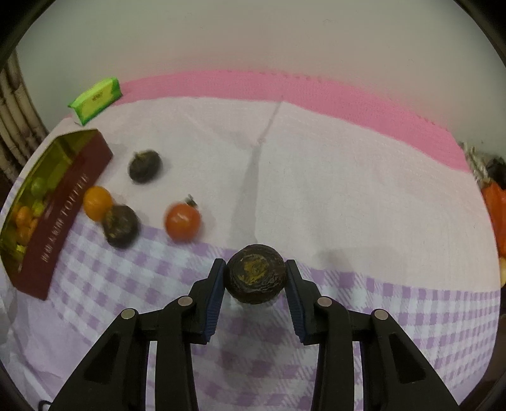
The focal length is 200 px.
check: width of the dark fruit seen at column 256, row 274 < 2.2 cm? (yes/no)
No.

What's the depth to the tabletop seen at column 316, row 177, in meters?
From the viewpoint of this photo, the tabletop seen at column 316, row 177 is 0.196 m away.

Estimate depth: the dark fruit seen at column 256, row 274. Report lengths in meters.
In camera coordinates, the dark fruit seen at column 256, row 274 has a depth of 0.103 m.

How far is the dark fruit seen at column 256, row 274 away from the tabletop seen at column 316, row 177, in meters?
From the dark fruit seen at column 256, row 274 to the tabletop seen at column 316, row 177 it is 0.134 m.

